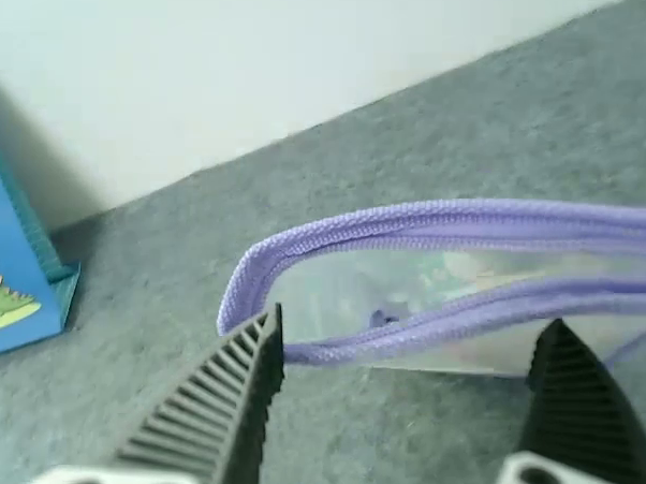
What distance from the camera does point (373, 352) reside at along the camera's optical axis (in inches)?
4.55

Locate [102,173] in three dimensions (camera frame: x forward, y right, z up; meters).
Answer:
(0.493, -0.224, 0.070)

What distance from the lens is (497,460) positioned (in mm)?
266

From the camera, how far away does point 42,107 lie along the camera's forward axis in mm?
436

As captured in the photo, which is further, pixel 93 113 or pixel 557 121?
pixel 93 113

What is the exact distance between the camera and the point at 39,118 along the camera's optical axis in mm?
441

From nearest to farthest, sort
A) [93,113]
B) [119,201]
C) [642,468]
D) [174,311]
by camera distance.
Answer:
[642,468], [174,311], [93,113], [119,201]

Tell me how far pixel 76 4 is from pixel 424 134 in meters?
0.310

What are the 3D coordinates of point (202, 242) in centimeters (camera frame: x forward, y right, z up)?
(44.6, -11.1, 0.0)

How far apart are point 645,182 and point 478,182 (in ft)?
0.374

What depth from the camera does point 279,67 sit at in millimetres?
458

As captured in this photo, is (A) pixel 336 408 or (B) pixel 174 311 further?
(B) pixel 174 311

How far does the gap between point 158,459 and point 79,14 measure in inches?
16.49

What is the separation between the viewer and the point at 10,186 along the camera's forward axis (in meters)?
0.400

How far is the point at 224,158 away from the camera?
512mm

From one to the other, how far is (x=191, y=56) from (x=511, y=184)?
0.972 ft

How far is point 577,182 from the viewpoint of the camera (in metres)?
0.365

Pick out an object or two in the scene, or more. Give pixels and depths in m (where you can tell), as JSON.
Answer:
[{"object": "blue box", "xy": [6, 295], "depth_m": 0.412}, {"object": "pouch", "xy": [451, 278]}]
